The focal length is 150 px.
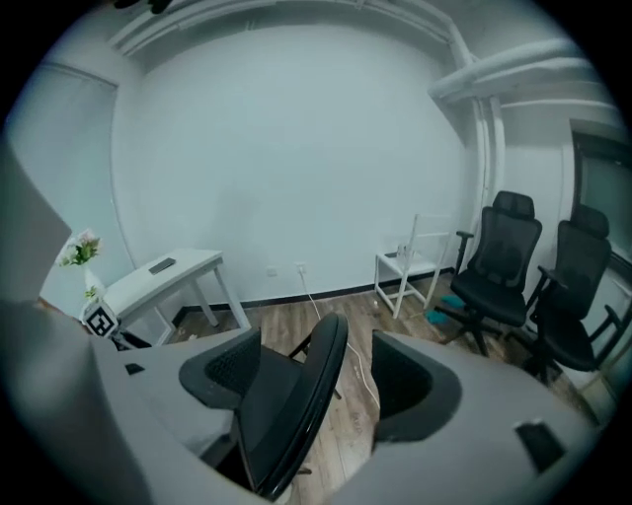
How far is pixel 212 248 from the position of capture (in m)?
1.121

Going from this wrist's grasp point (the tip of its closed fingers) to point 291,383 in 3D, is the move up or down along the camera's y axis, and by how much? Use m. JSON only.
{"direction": "down", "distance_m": 0.407}

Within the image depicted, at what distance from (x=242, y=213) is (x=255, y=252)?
327 mm

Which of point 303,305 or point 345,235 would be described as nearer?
point 345,235

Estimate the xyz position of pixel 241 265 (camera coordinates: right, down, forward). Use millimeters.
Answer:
(-641, 76, 1215)

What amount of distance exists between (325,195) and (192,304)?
172.8 cm

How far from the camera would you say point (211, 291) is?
1.277 metres

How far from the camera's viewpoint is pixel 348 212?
115.3 cm

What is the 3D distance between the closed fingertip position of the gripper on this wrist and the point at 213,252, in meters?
0.808

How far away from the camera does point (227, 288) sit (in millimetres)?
776

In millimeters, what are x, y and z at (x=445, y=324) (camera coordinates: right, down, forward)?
(1089, 568, 939)

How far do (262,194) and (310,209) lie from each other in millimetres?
381

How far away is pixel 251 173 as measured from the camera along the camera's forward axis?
95.1 cm

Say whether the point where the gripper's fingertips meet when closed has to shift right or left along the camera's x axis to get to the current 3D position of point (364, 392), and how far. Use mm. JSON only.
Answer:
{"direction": "right", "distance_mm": 292}

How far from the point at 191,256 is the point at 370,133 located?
1500 mm

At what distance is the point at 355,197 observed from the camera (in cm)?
111.3

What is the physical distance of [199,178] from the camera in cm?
89.9

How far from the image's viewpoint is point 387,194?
3.701ft

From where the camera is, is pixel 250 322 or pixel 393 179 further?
pixel 250 322

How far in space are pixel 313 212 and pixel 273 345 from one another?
106.5 centimetres

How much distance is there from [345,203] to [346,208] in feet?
0.132

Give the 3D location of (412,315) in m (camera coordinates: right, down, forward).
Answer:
(0.848, 0.509, 1.119)

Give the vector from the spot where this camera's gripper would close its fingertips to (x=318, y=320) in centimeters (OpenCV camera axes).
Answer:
(3.5, 48.6, 110.6)

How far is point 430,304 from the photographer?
1184mm

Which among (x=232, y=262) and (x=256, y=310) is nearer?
(x=232, y=262)
